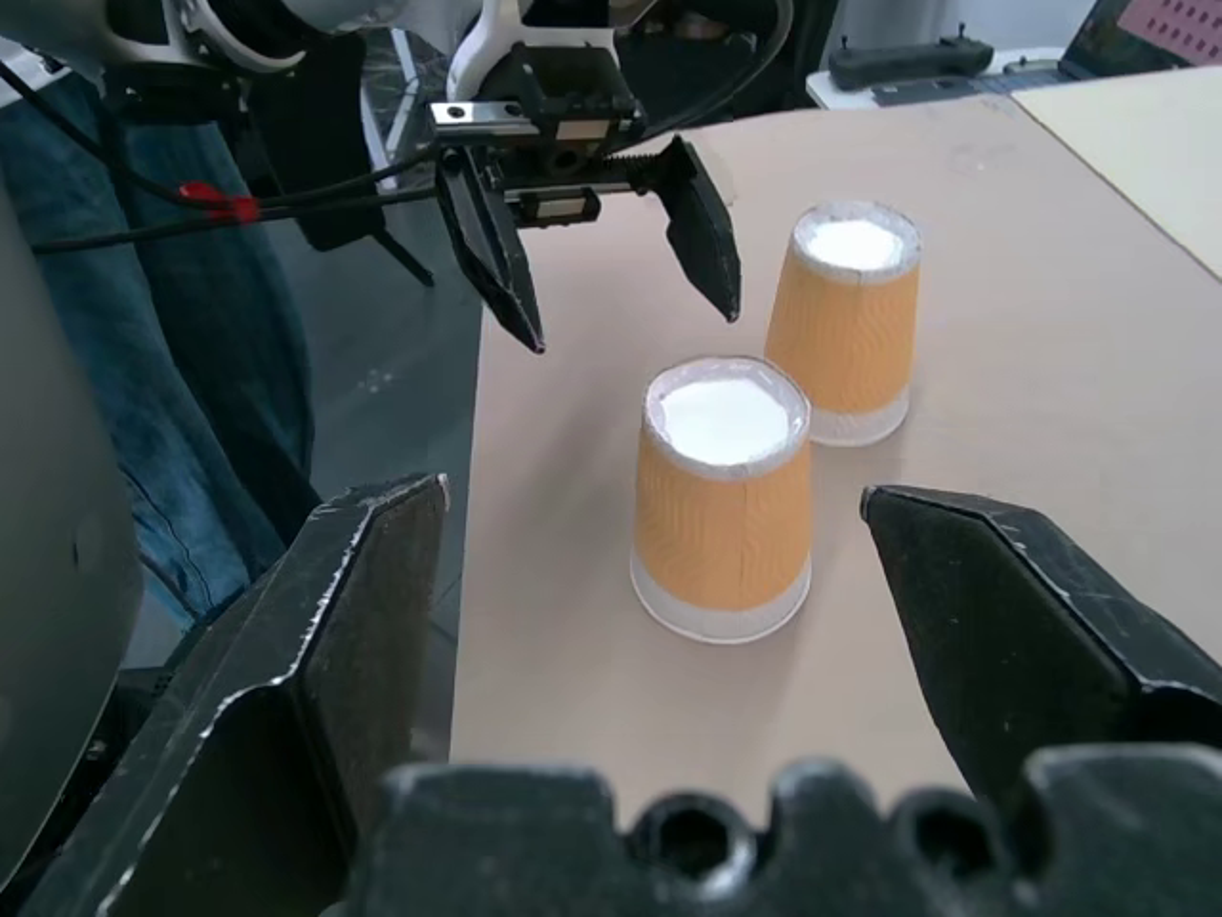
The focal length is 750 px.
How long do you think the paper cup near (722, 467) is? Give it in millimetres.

104 mm

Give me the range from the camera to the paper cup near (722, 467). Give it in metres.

0.224 m

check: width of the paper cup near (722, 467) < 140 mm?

yes

